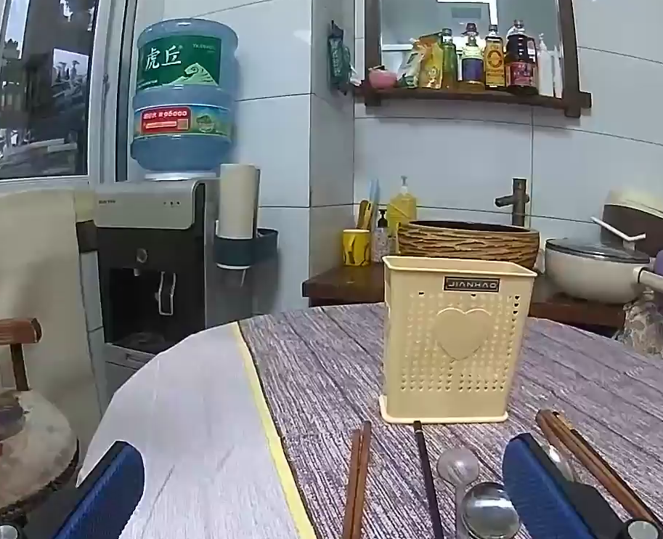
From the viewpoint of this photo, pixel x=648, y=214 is 984 millimetres away.
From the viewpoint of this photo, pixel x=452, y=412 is 411 millimetres away.
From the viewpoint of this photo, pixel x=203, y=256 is 955 millimetres away.
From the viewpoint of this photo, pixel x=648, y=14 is 1053 millimetres away.
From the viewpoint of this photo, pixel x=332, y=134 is 1242 millimetres away.
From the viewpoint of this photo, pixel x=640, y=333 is 844 millimetres away.
